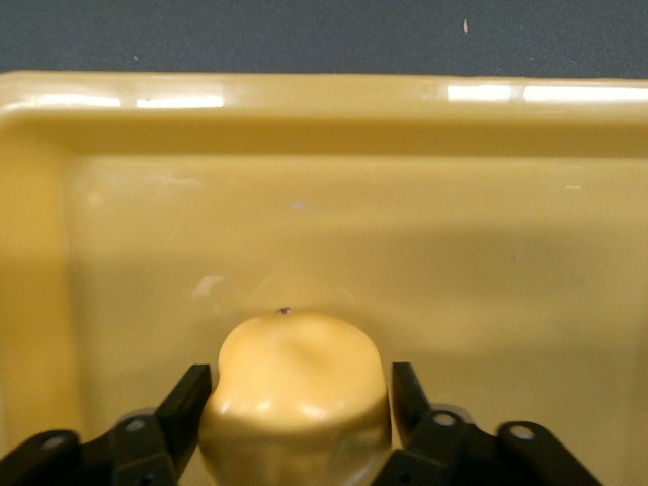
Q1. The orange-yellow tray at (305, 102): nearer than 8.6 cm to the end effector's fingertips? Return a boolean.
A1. False

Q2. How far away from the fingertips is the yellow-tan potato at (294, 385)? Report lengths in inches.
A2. About 1.9 in.

